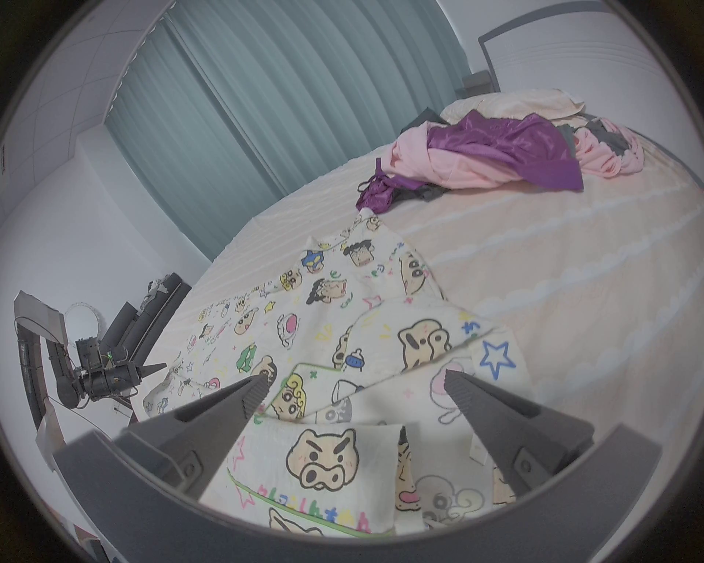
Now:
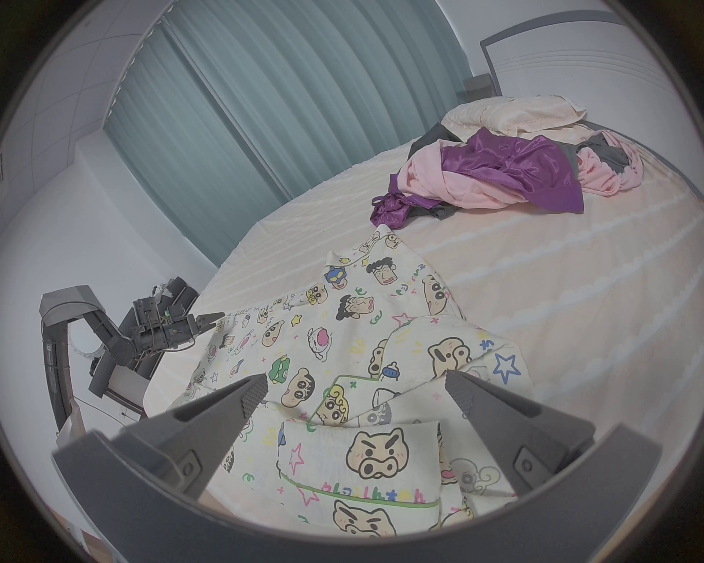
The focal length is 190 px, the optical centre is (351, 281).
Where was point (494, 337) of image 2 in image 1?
[480, 318]
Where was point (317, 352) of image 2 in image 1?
[284, 339]
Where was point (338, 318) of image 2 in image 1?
[308, 302]
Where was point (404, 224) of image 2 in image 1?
[390, 208]
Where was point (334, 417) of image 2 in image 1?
[291, 411]
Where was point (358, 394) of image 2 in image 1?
[318, 385]
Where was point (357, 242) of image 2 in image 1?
[340, 228]
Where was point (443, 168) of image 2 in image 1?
[429, 146]
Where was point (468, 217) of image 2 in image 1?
[457, 198]
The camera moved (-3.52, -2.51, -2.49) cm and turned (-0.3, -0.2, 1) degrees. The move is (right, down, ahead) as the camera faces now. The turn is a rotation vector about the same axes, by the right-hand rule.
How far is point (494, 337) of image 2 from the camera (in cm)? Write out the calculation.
Same point in image 1: (480, 318)
Lens distortion: too large to triangulate
Estimated depth ≈ 13.8 cm
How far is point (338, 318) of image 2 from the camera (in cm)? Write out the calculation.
Same point in image 1: (308, 302)
Lens distortion: small
Without the rotation = (308, 302) rotated by (0.3, 0.2, -1) degrees = (309, 302)
Parallax in x = 309 - 338 = -29 px
Pixels from centre = 309 - 351 = -42 px
Depth = (focal length * move right - pixels from centre * move ahead) / parallax = (190 * (-3.52) - (-42) * (-2.49)) / (-29) = (-668.8 - 104.58) / (-29) = -773.38 / (-29) = 26.7 cm
